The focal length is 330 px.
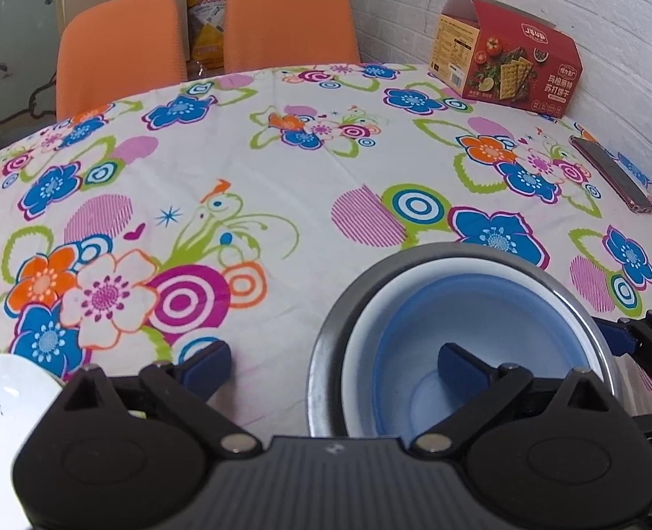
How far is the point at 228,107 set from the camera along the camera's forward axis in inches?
12.52

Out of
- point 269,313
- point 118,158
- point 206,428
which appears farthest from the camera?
point 118,158

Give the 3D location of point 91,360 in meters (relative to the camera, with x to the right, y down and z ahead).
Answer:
(-0.126, 0.051, 0.140)

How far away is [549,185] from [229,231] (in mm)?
304

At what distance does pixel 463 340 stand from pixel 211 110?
32.3 cm

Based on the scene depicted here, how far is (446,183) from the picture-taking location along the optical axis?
0.256 metres

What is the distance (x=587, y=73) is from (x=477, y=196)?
43.2 centimetres

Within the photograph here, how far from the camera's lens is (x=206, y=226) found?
0.674 feet

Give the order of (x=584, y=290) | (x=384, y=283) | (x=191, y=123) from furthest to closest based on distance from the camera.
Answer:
(x=191, y=123) > (x=584, y=290) > (x=384, y=283)

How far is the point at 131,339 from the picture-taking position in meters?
0.151

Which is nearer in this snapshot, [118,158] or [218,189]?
[218,189]

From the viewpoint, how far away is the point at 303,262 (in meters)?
0.192

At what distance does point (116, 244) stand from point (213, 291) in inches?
3.36

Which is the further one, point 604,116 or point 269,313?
point 604,116

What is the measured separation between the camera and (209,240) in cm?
19.8

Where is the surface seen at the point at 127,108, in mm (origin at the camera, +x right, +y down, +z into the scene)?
(-246, -191, 323)

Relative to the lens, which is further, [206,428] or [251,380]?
[251,380]

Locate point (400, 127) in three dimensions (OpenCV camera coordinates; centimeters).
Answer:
(7.5, -14.0, 31.2)

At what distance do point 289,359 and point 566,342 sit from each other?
12.7 cm

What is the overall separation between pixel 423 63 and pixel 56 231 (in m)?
0.887

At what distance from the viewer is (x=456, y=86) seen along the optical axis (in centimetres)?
40.1

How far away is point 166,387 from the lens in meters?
0.081

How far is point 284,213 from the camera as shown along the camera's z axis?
0.713 ft
